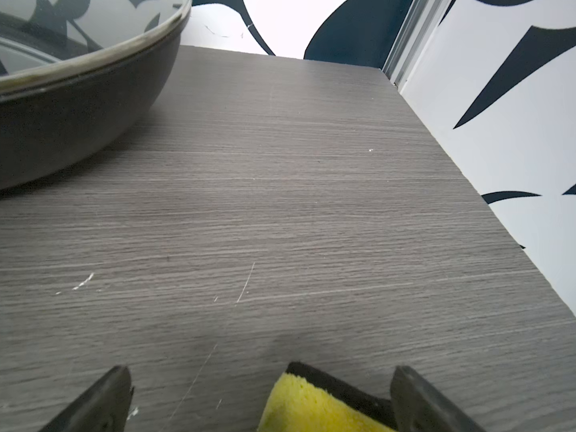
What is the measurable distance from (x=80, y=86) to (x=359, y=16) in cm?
40.0

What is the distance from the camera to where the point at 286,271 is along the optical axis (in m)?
0.176

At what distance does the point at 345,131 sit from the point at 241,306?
0.722 feet

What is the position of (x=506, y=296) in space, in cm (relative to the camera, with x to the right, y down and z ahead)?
(15.9, 5.6, 20.7)

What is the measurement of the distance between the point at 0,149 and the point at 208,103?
0.193m

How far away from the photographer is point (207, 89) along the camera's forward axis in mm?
298

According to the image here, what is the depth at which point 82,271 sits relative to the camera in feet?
0.478

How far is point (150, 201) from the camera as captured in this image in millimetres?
185

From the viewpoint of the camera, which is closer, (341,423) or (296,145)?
(341,423)

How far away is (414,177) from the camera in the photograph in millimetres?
279

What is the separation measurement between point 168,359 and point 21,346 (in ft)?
0.229

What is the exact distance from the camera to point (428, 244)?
8.79 inches

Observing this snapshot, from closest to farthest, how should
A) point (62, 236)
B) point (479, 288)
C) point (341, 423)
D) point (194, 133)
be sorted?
point (341, 423)
point (62, 236)
point (479, 288)
point (194, 133)

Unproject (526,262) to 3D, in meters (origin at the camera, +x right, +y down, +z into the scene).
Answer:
(0.196, 0.036, 0.236)

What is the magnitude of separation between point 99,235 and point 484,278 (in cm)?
27.5

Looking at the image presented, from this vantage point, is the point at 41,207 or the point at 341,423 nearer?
the point at 341,423

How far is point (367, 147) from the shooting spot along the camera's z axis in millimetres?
293

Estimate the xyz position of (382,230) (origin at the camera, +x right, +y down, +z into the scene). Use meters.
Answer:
(0.075, 0.011, 0.221)

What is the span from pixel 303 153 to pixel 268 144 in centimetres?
3.5

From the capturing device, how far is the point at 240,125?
0.877 ft

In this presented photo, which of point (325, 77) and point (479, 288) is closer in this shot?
point (479, 288)

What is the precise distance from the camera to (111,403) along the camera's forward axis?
0.069 metres

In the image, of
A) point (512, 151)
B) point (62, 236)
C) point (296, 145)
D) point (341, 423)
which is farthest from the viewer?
point (512, 151)
